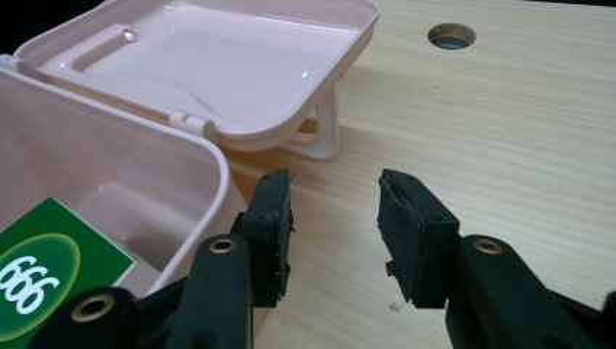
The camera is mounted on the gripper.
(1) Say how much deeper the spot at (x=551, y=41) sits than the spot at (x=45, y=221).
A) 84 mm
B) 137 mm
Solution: B)
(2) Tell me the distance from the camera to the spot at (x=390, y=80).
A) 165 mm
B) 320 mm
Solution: B)
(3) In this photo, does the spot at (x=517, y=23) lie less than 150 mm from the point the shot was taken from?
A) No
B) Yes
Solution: A)
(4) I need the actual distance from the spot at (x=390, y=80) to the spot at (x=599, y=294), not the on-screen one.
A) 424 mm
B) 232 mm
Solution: B)
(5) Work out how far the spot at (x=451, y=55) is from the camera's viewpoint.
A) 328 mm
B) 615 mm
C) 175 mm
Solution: A)
